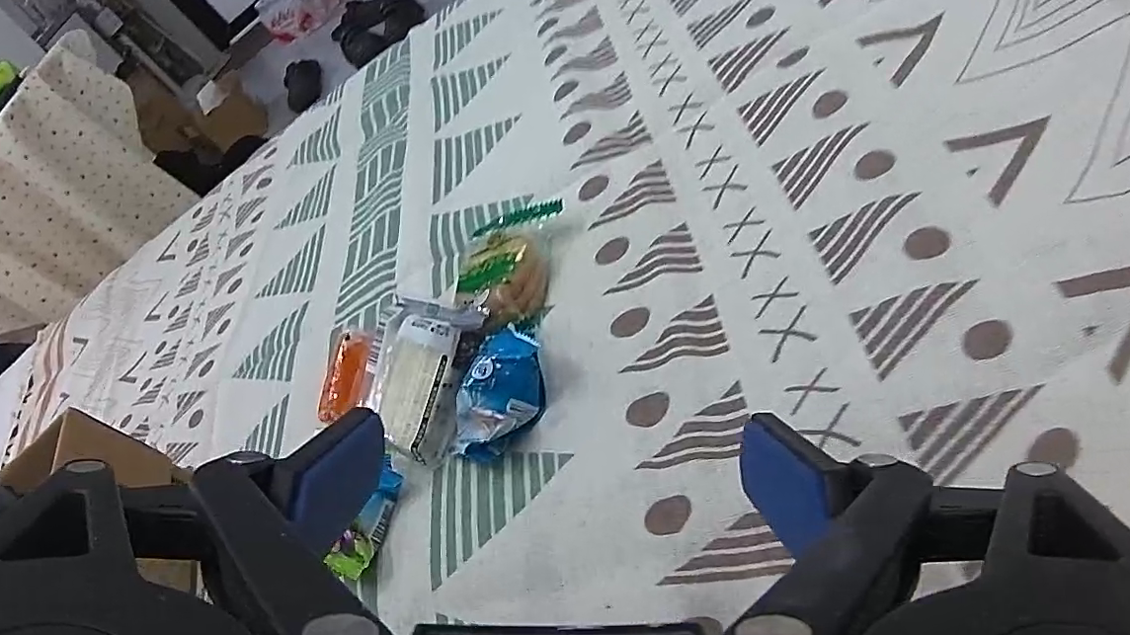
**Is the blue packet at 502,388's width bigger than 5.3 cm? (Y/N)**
N

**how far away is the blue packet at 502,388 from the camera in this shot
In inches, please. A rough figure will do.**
Around 11 in.

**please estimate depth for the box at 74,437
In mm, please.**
330 mm.

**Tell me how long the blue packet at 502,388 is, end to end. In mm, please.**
57 mm, roughly.

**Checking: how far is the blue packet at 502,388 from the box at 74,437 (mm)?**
My estimate is 250 mm.

